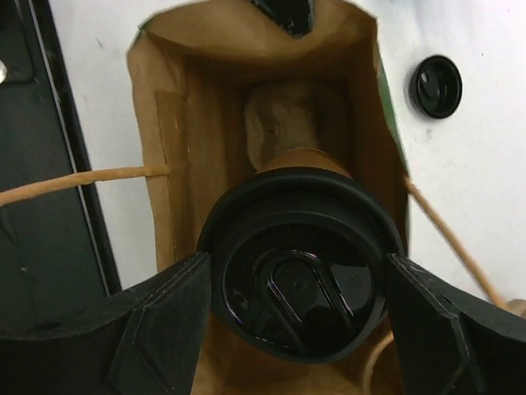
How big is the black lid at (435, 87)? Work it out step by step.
Actual size ~ 8.7 cm
Edge pixels: (435, 55), (435, 118)
Apparent size = 118 - 55 = 63 px
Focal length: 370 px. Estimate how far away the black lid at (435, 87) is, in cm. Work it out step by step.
Distance from the camera = focal length * actual size / apparent size = 370 * 8.7 / 63 = 51.1 cm
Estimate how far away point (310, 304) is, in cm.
14.9
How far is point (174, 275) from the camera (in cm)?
10.6
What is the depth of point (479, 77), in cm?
58.1
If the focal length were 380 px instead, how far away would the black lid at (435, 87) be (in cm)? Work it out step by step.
Distance from the camera = focal length * actual size / apparent size = 380 * 8.7 / 63 = 52.5 cm
